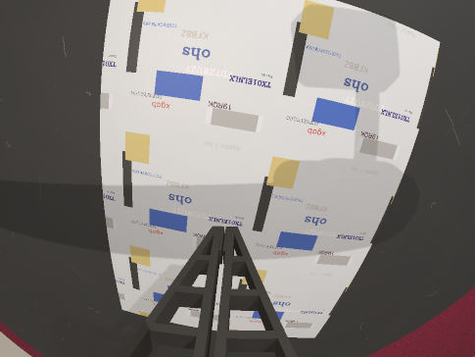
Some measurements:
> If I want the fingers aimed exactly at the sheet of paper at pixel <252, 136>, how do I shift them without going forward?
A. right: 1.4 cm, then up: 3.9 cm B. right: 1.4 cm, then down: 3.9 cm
A
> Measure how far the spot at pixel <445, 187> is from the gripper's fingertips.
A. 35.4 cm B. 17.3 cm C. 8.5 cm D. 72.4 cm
B
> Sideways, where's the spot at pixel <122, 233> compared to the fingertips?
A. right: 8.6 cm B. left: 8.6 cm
B
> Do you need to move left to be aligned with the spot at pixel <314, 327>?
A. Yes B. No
B
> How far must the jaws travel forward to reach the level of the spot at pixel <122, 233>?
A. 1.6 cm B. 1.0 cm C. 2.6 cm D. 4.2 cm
D
